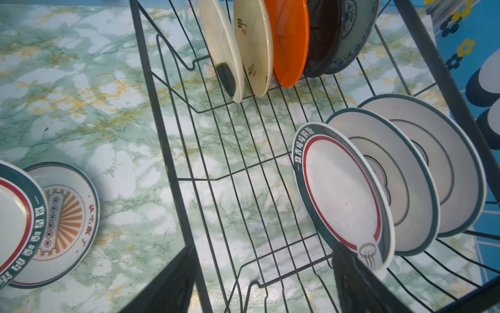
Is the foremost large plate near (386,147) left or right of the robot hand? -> Right.
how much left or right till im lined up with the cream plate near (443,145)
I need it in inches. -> 8 in right.
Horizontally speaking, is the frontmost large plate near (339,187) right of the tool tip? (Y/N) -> Y.
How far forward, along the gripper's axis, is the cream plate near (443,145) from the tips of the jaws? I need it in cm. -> 11 cm.
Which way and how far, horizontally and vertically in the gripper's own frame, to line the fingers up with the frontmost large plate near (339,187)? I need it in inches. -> 4 in right; 2 in down.
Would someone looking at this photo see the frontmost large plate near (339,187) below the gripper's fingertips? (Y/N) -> N.
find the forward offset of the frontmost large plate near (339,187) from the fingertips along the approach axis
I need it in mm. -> 126 mm.
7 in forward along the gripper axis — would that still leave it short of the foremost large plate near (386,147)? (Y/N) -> N.
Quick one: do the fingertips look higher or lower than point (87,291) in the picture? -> Higher.
